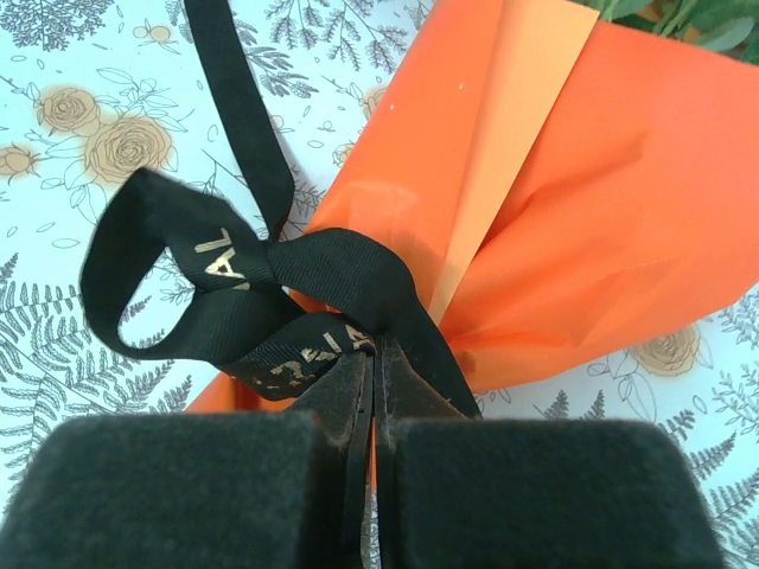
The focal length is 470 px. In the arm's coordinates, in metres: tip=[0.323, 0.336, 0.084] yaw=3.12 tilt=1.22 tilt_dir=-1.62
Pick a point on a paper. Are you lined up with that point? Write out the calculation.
Paper: at (617, 202)
Where the gripper would land if lowered straight down: (376, 342)
Error right in the picture: about 0.095 m
Error up in the picture: about 0.060 m
Picture right, in the arm's axes = (cos(yaw), sin(yaw)) = (cos(3.12), sin(3.12)) = (-1.000, 0.022)
Picture up, in the arm's axes = (-sin(yaw), cos(yaw)) = (-0.022, -1.000)
Move = error right * picture right + error up * picture up = 0.095 * (-1.000, 0.022) + 0.060 * (-0.022, -1.000) = (-0.096, -0.058) m
Goal = tip + move = (0.323, 0.336) + (-0.096, -0.058) = (0.227, 0.278) m
Length of the move = sqrt((-0.096)^2 + (-0.058)^2) = 0.112 m
Lined up (within 0.02 m)? 0.112 >= 0.02, so no
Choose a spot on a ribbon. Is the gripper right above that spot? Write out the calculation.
Ribbon: at (238, 119)
Where the gripper would land if lowered straight down: (376, 342)
Error right in the picture: about -0.072 m
Error up in the picture: about 0.136 m
Picture right, in the arm's axes = (cos(yaw), sin(yaw)) = (cos(3.12), sin(3.12)) = (-1.000, 0.022)
Picture up, in the arm's axes = (-sin(yaw), cos(yaw)) = (-0.022, -1.000)
Move = error right * picture right + error up * picture up = -0.072 * (-1.000, 0.022) + 0.136 * (-0.022, -1.000) = (0.069, -0.138) m
Goal = tip + move = (0.323, 0.336) + (0.069, -0.138) = (0.392, 0.198) m
Length of the move = sqrt(0.069^2 + (-0.138)^2) = 0.154 m
Lined up (within 0.02 m)? 0.154 >= 0.02, so no
